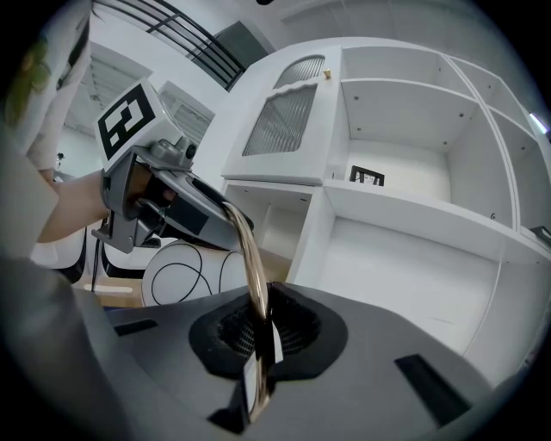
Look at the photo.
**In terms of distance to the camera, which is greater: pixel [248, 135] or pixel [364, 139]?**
pixel [364, 139]

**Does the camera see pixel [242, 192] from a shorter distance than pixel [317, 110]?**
no

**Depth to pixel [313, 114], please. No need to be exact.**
24 cm

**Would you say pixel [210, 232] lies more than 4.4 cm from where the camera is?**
yes

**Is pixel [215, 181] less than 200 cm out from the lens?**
yes

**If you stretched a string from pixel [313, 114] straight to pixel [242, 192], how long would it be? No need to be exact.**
29 cm

